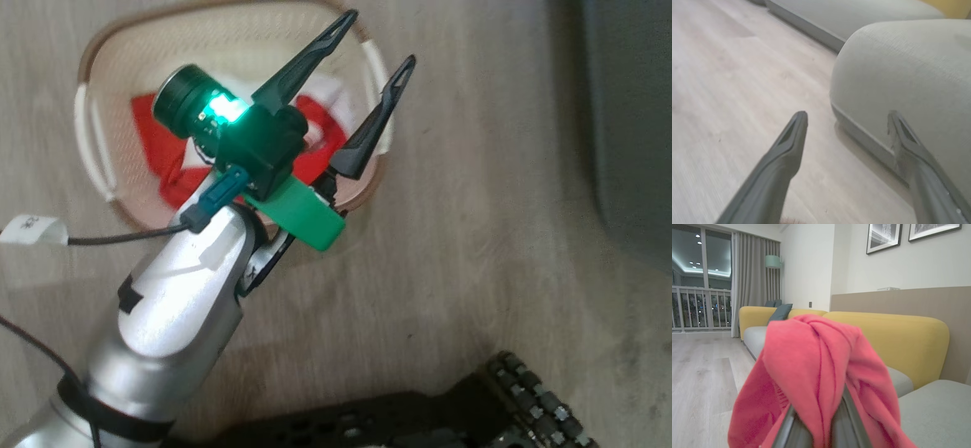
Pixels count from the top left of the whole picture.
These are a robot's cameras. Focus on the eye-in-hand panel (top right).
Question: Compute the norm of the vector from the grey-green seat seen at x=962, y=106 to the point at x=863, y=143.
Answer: 29.7 cm

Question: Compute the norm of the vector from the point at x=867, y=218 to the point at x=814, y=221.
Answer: 12.2 cm

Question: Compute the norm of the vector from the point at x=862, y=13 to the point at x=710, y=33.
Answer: 81.0 cm

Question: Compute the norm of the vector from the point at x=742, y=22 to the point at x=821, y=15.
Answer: 54.5 cm

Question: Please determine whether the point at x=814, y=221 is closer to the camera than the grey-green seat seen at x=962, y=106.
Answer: no

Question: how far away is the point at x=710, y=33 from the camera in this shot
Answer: 111.6 cm

